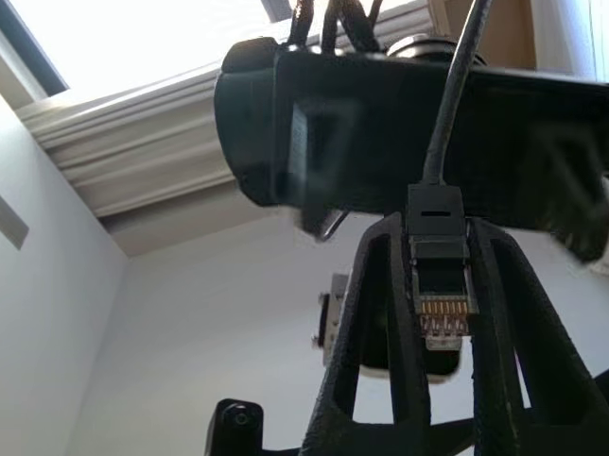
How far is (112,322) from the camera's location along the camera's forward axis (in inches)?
135.74

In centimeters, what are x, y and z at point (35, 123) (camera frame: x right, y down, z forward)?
(-131.8, -51.3, 325.9)

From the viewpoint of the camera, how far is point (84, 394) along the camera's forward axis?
3112 millimetres

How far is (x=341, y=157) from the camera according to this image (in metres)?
0.200

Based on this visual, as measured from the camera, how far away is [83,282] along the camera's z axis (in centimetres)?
334.0

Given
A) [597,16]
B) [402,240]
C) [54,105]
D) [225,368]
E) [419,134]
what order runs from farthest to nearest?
[54,105] → [225,368] → [597,16] → [419,134] → [402,240]

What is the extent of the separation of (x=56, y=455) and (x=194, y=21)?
6.864 ft

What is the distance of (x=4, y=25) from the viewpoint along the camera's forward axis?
3100 mm

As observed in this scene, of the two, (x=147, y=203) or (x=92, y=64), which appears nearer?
(x=92, y=64)

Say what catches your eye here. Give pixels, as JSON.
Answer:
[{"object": "ethernet cable", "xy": [441, 293]}]

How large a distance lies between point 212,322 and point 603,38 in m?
2.216

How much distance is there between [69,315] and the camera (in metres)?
3.157

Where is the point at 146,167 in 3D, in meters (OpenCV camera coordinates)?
(-0.849, -0.322, 3.495)

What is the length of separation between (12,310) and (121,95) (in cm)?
111.8

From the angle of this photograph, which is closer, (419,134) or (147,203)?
(419,134)

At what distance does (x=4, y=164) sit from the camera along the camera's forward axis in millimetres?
3003

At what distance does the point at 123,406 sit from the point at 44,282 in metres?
0.692

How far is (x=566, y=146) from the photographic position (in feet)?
0.616
